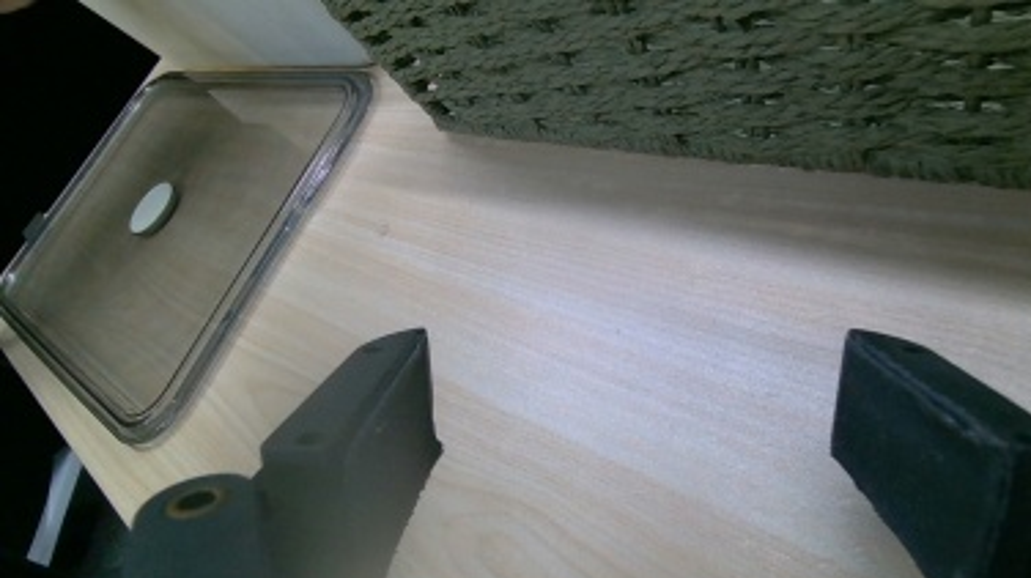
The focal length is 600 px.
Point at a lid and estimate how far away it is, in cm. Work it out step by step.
Position in the image: (138, 267)
Edge pixels: (67, 382), (257, 74)
Span in the image = sqrt((257 - 67)**2 + (382 - 74)**2) = 362 px
True span ~ 20.4 cm
Distance = focal length * true span / span in the image = 600 * 20.4 / 362 = 33.8 cm
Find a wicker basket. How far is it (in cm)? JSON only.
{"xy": [993, 91], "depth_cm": 11.1}
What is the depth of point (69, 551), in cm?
124.9
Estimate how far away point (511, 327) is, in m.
0.184
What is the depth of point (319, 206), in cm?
26.9
